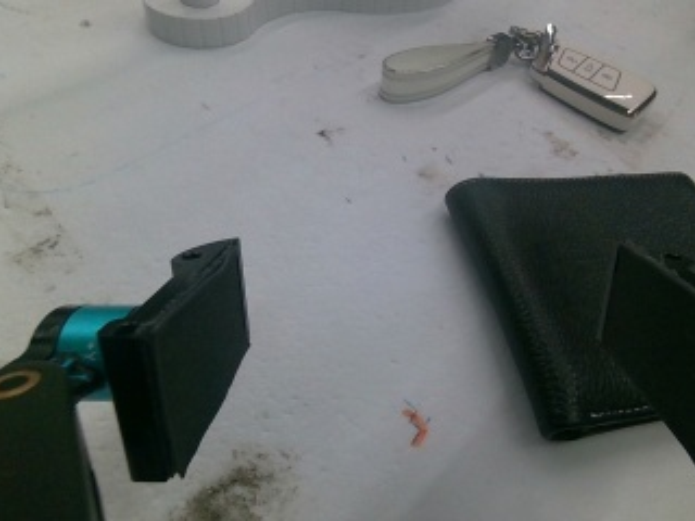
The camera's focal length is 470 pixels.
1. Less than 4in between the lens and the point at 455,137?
nope
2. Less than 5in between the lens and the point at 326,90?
nope
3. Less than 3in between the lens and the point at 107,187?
nope
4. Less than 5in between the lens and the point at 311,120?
nope
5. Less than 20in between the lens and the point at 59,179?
yep
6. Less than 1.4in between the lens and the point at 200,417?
nope
